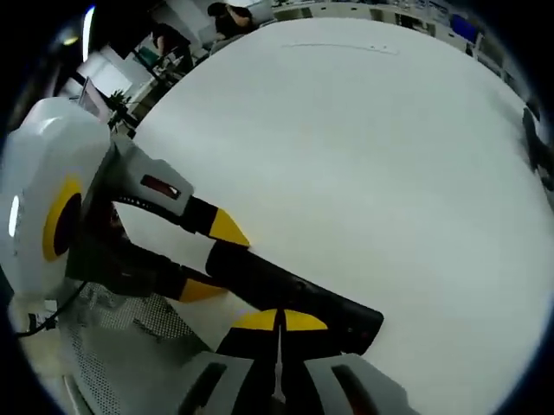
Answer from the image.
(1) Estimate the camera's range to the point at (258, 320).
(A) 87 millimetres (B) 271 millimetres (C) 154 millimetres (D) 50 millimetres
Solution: A
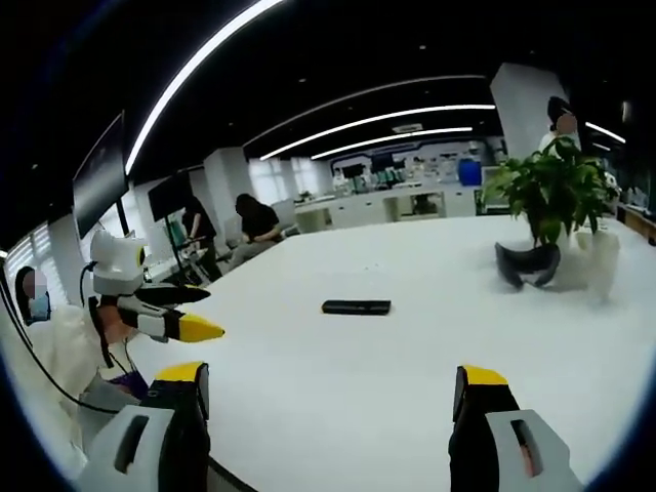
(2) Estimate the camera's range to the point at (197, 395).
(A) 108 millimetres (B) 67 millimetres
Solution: B
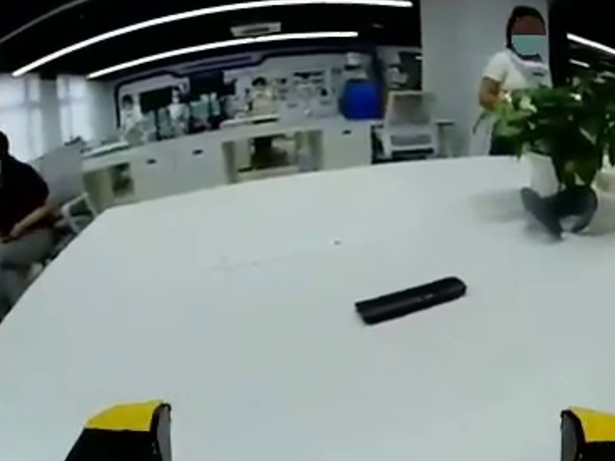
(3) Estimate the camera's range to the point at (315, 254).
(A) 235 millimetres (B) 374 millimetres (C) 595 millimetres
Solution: C
